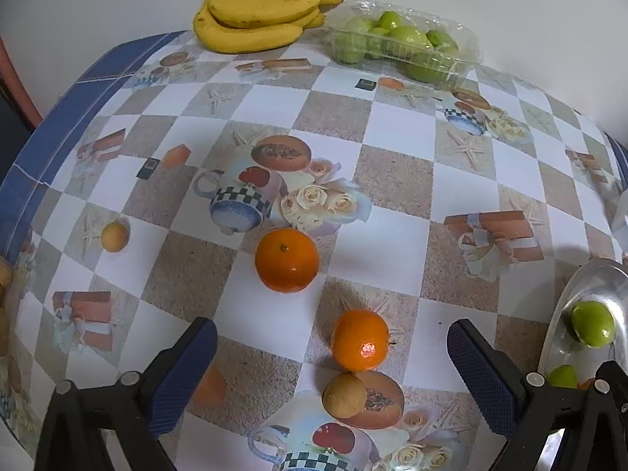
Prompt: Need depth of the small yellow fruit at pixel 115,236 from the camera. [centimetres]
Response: 17.6 cm

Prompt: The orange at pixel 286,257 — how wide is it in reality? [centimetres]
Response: 3.8 cm

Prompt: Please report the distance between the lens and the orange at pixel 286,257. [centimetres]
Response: 15.8 cm

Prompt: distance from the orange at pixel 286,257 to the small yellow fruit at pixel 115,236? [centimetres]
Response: 15.0 cm

